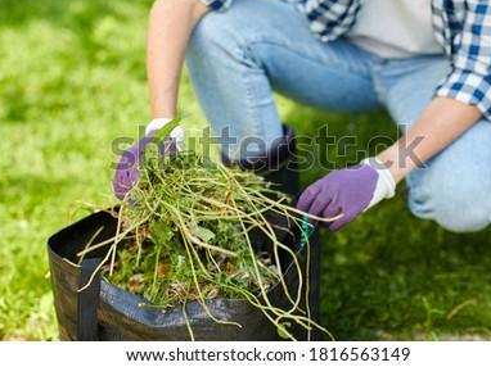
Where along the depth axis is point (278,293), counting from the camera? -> Close to 73.1 in.
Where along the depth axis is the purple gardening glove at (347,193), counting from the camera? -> Close to 81.2 in.
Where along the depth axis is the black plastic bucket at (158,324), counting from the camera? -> Close to 72.5 in.
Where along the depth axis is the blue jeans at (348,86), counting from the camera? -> Close to 96.3 in.
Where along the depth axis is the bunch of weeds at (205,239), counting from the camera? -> Close to 74.1 in.
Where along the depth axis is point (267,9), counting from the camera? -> Close to 94.4 in.
